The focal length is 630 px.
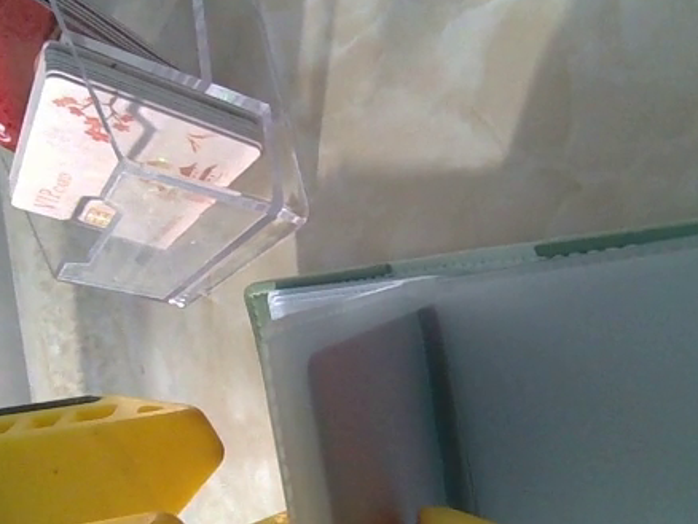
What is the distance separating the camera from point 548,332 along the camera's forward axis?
99 millimetres

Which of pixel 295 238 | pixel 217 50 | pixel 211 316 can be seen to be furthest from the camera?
pixel 211 316

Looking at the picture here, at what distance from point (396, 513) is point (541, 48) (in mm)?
79

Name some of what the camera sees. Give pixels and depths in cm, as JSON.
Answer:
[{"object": "sleeve leaf", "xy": [362, 456], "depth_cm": 8.3}]

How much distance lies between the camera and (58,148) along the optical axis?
179mm

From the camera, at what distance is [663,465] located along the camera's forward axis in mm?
89

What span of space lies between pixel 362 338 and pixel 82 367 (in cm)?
38.8

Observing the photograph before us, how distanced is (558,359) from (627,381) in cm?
1.1

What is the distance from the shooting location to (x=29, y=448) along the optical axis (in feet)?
0.469

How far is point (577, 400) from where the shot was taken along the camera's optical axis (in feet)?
0.318

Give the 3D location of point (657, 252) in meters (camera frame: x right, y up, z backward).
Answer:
(0.043, 0.001, -0.087)

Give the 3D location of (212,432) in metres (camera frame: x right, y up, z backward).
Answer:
(-0.033, -0.041, -0.149)

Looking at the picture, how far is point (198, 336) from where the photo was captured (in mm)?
246

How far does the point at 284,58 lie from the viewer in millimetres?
171

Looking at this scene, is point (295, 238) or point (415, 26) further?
point (295, 238)

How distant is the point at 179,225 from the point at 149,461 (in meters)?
0.068

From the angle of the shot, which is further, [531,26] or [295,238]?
[295,238]

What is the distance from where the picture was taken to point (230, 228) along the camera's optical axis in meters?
0.184
